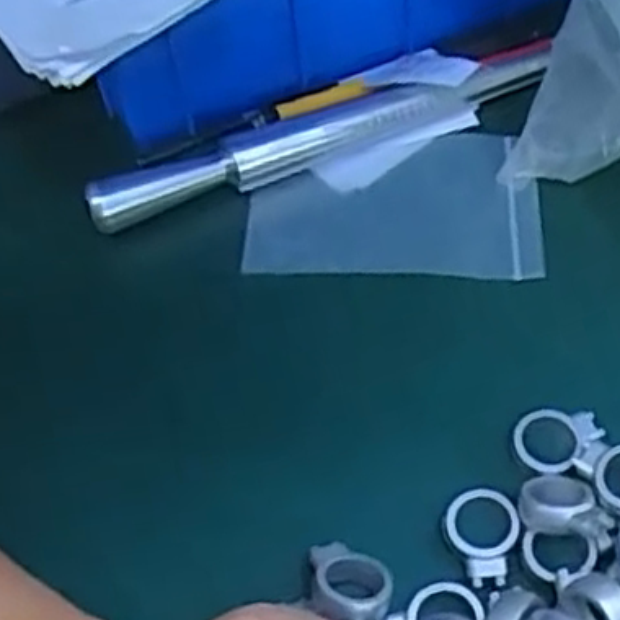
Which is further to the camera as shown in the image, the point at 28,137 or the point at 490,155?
the point at 28,137

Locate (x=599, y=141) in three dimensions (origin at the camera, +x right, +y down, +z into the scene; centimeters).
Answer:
(12.2, -7.1, 43.3)

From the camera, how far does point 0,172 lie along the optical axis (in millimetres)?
515

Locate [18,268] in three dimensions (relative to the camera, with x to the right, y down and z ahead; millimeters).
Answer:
(-134, -19, 506)

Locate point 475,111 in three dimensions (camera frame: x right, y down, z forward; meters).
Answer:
(0.076, -0.091, 0.477)

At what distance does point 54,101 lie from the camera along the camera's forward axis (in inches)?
19.60

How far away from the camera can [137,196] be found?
0.450 metres

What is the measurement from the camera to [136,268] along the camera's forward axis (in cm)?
47.7

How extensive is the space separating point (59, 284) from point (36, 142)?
6.8 centimetres

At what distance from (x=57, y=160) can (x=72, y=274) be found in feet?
0.180

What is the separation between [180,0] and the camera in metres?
0.386

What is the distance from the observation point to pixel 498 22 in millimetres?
504

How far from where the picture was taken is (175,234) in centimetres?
46.8

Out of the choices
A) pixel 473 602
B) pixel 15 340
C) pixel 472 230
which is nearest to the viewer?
pixel 473 602

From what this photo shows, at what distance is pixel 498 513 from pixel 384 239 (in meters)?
0.135

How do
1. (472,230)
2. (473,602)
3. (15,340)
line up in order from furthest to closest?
(15,340)
(472,230)
(473,602)

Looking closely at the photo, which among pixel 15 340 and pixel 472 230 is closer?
pixel 472 230

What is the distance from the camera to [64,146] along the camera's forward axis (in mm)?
504

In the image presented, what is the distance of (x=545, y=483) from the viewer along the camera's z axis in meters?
0.363

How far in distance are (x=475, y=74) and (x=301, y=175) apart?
90 millimetres

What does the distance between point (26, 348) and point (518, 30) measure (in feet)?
0.918

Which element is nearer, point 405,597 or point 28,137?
point 405,597

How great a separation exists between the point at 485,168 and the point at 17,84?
0.701ft
